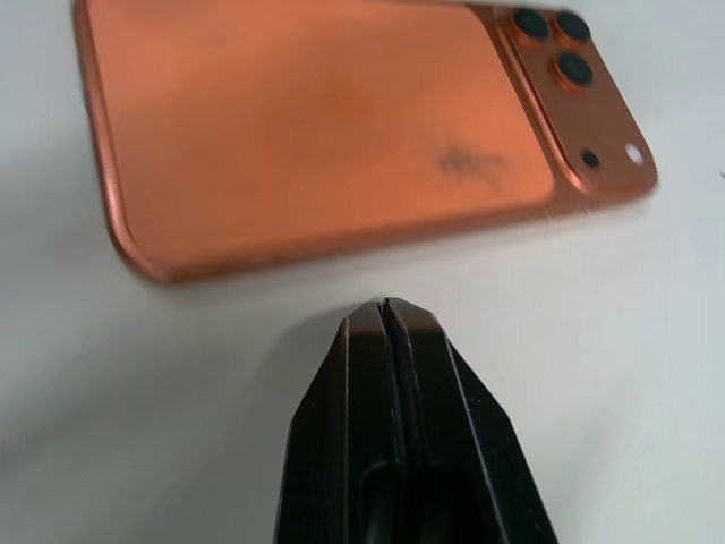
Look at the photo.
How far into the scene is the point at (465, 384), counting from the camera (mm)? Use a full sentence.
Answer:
In this image, the depth of the point at (465, 384) is roughly 65 mm.
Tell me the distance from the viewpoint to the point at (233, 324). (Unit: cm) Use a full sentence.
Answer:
The distance from the camera to the point at (233, 324) is 9.3 cm.
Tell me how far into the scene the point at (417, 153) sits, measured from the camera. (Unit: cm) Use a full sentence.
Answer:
Looking through the camera, the point at (417, 153) is about 11.5 cm away.
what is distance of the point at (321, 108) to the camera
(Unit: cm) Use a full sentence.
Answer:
The distance between the lens and the point at (321, 108) is 10.9 cm.
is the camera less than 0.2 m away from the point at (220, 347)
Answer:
Yes
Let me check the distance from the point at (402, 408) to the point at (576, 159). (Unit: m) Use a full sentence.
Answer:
The straight-line distance between the point at (402, 408) and the point at (576, 159) is 0.104 m.
